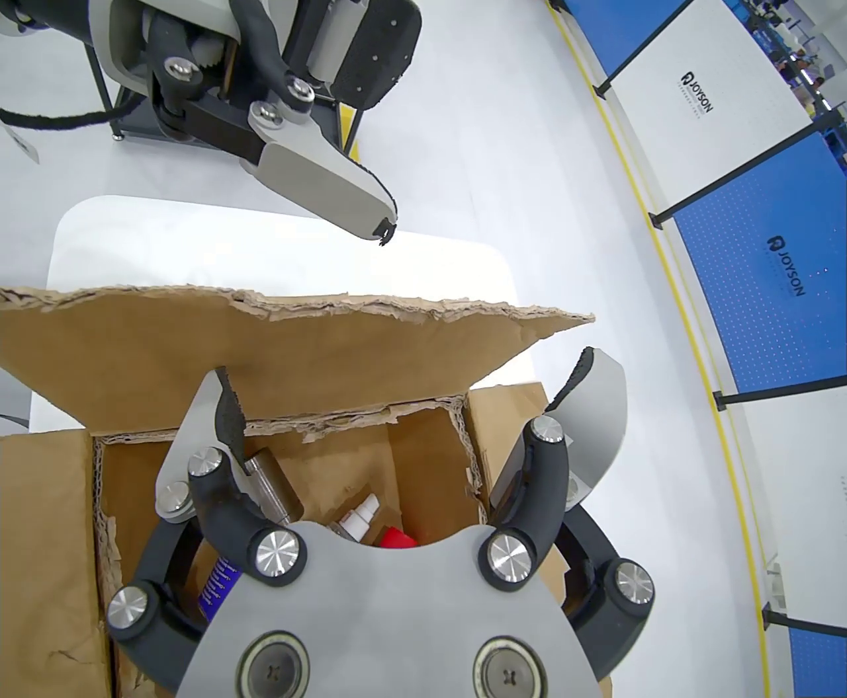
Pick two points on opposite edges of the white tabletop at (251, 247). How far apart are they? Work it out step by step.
Actual size: about 55.4 cm
Edges: (54, 242), (501, 255)
Size in pixels = sqrt((501 - 54)^2 + (255 - 242)^2) = 447 px
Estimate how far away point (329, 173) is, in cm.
10.2
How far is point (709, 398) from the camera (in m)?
1.964
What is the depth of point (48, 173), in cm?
90.3
